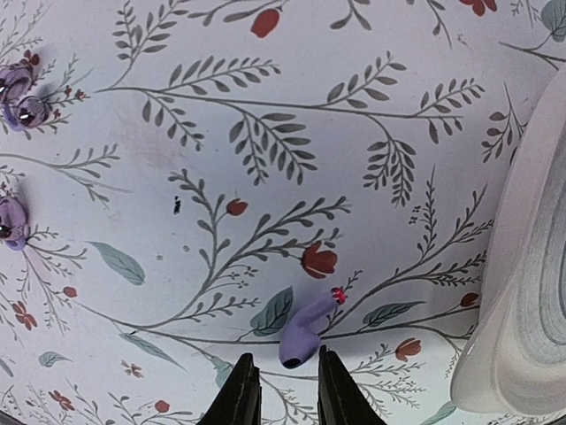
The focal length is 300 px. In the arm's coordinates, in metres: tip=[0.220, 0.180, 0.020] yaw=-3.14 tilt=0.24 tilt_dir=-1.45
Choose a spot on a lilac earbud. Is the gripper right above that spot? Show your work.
Lilac earbud: pixel (299, 343)
Spot straight below the gripper: (288, 354)
Error right in the image ≈ 0.004 m
Error up in the image ≈ 0.003 m
Image right, in the arm's axes = (cos(yaw), sin(yaw)) = (cos(-3.14), sin(-3.14)) = (-1.000, -0.002)
Image up, in the arm's axes = (-sin(yaw), cos(yaw)) = (0.002, -1.000)
Move = error right × image right + error up × image up = 0.004 × (-1.000, -0.002) + 0.003 × (0.002, -1.000) = (-0.004, -0.003) m
Goal = tip + move = (0.220, 0.180) + (-0.004, -0.003) = (0.216, 0.177) m
Distance to move = √((-0.004)² + (-0.003)²) = 0.005 m
Lined up (within 0.02 m)? 0.005 < 0.02, so yes
